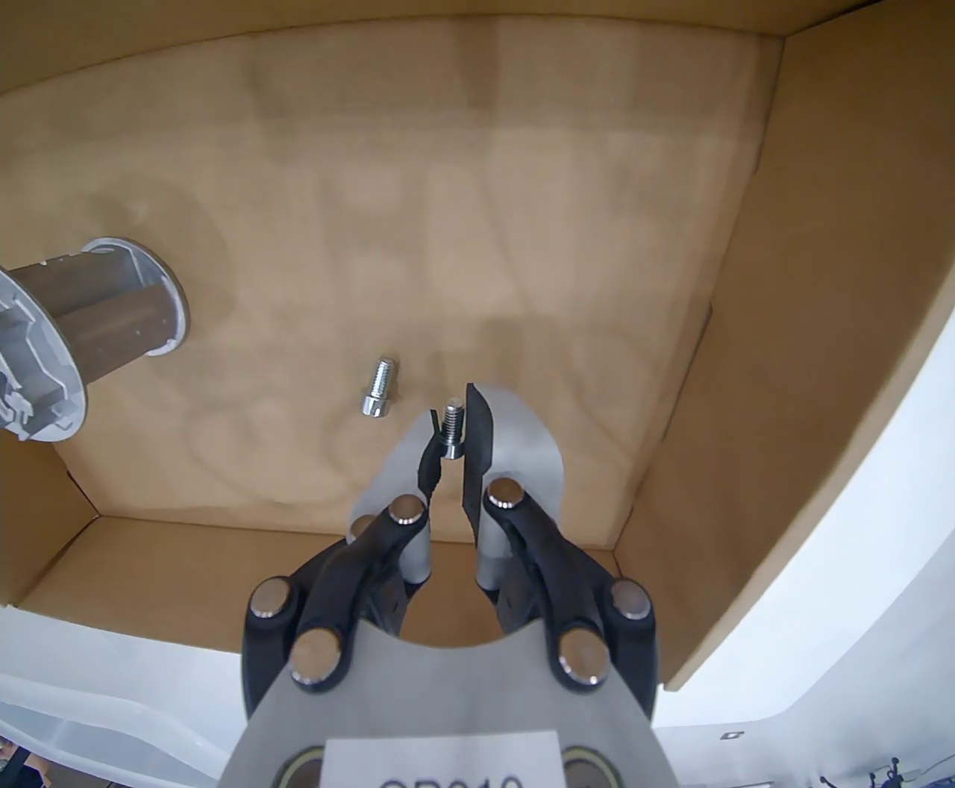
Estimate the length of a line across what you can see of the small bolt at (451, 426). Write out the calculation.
Real size ≈ 2.1 cm
Endpoints: (450, 460), (453, 398)
Apparent size = √((453 - 450)² + (460 - 398)²) = 62 px
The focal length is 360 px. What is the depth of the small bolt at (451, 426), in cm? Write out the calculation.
Distance = focal length · real size / apparent size = 360 · 2.1 / 62 = 12.2 cm
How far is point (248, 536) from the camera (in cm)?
19.5
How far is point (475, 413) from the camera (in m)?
0.11
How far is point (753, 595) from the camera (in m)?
0.11
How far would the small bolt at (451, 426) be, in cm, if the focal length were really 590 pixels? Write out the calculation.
Distance = focal length · real size / apparent size = 590 · 2.1 / 62 = 20.0 cm
